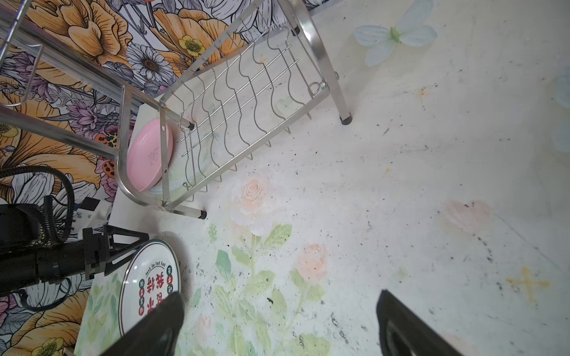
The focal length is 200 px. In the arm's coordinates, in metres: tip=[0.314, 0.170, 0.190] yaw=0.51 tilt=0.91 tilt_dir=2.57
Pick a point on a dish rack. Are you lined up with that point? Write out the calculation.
Dish rack: at (234, 100)
Where the gripper would land, going straight down: (352, 273)
Offset right in the picture ≈ -0.215 m
Offset up in the picture ≈ 0.324 m
Picture right, in the arm's axes = (cos(yaw), sin(yaw)) = (cos(0.51), sin(0.51)) = (0.873, 0.488)
Picture up, in the arm's axes = (-sin(yaw), cos(yaw)) = (-0.488, 0.873)
Move = offset right × picture right + offset up × picture up = -0.215 × (0.873, 0.488) + 0.324 × (-0.488, 0.873) = (-0.346, 0.178) m
New position = tip + move = (0.314, 0.170) + (-0.346, 0.178) = (-0.032, 0.348) m
Length of the move = √((-0.346)² + 0.178²) = 0.389 m
Lined up (within 0.02 m)? 0.389 ≥ 0.02, so no
